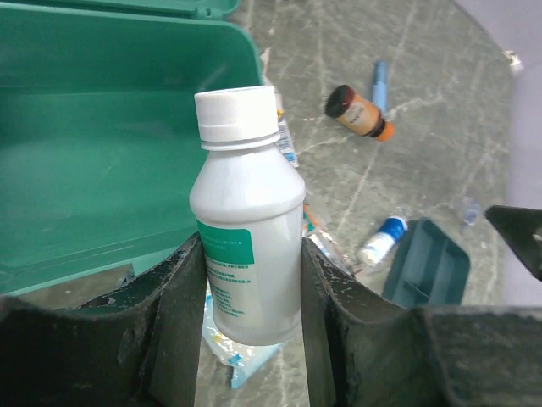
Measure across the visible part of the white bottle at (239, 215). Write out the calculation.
Physical size ≈ 3.9 cm
Endpoints: (196, 215), (301, 215)
Apparent size = 301 - 196 = 105 px
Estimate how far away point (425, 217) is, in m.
0.507
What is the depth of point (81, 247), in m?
0.295
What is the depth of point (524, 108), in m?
0.759
